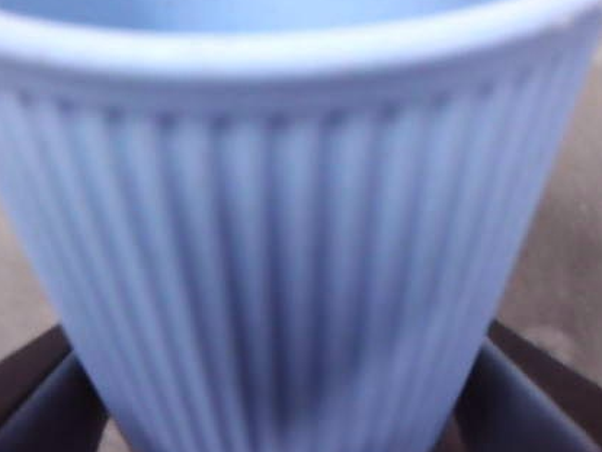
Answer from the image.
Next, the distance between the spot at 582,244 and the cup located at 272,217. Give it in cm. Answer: roughly 15.0 centimetres
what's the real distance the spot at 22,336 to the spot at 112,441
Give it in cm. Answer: roughly 4.0 centimetres
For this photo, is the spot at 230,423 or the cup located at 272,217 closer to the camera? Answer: the cup located at 272,217
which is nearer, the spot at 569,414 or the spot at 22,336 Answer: the spot at 569,414
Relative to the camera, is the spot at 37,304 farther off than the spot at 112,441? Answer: yep
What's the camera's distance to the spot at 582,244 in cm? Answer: roughly 18.2 centimetres
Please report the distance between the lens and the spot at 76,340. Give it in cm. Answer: roughly 8.1 centimetres
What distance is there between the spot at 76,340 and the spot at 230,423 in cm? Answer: roughly 2.2 centimetres
